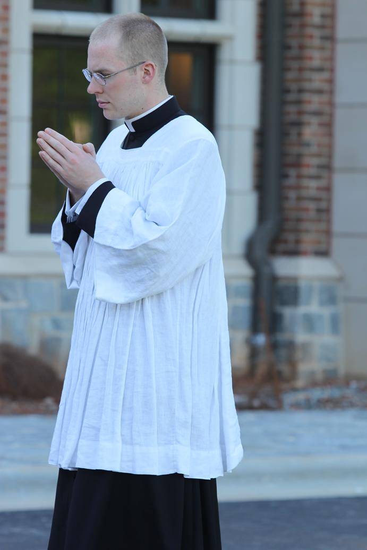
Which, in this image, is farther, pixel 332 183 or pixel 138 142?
pixel 332 183

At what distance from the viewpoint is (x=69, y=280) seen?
6.82 meters

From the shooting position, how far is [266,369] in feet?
60.3

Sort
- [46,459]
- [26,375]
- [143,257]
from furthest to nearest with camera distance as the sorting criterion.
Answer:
1. [26,375]
2. [46,459]
3. [143,257]

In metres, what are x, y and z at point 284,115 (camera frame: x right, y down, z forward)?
(0.88, -1.40, 18.81)

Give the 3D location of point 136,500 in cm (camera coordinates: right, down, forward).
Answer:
(-14, 67, 632)

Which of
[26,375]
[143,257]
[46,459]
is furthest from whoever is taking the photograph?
[26,375]

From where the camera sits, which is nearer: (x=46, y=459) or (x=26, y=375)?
(x=46, y=459)

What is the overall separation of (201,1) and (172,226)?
42.6 feet

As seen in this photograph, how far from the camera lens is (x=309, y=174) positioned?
18.8m

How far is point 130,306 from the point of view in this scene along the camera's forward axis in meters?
6.30

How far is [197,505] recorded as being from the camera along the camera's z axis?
21.4ft

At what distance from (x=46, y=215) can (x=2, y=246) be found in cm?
105

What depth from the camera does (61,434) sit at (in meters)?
6.50

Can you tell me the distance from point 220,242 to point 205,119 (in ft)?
41.6

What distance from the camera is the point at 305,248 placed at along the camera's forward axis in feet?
61.7

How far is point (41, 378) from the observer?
16500mm

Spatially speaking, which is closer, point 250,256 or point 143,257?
point 143,257

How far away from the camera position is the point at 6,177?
17266 mm

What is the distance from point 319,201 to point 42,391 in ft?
12.1

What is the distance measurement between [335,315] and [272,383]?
3.27ft

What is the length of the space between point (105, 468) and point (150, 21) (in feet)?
4.33

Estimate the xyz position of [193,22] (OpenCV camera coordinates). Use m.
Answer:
(0.08, -2.17, 18.50)
